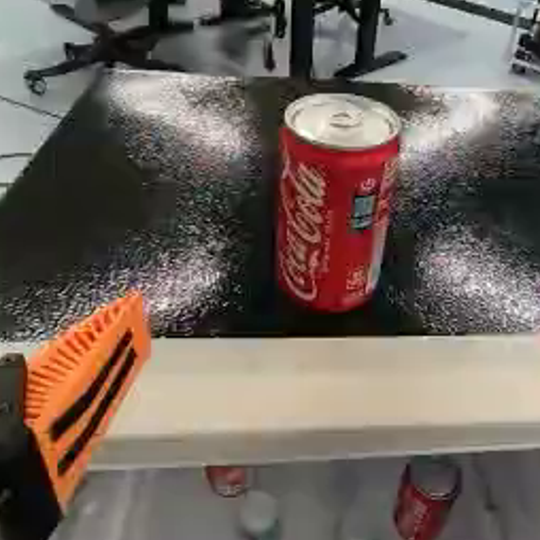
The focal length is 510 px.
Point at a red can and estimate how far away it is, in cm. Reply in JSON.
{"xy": [339, 226], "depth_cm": 24.2}
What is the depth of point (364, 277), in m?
0.273
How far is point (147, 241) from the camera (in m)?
0.322
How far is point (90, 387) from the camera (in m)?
0.140
